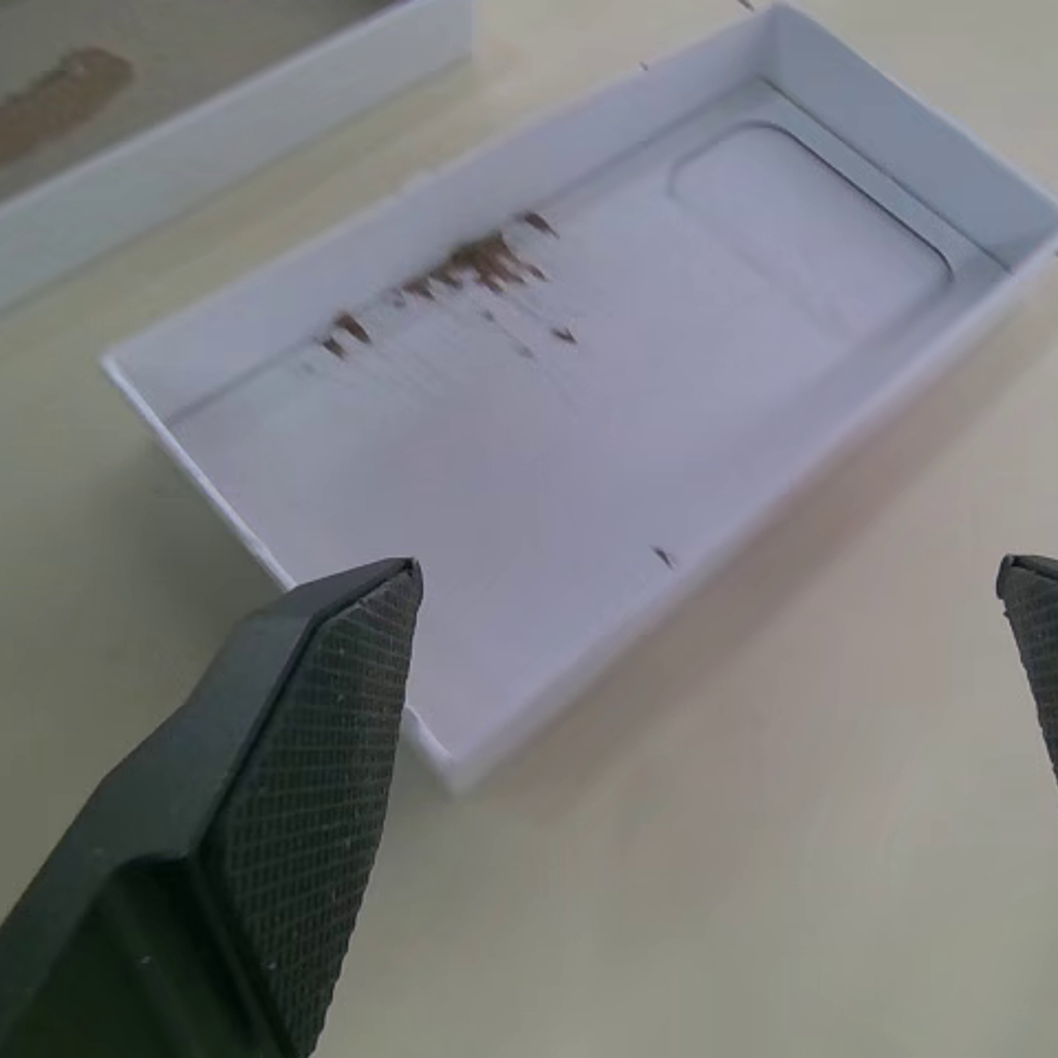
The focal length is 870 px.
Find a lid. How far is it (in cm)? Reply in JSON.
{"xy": [585, 373], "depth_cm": 27.5}
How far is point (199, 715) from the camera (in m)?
0.07
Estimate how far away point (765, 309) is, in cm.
29.6
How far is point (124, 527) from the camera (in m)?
0.23
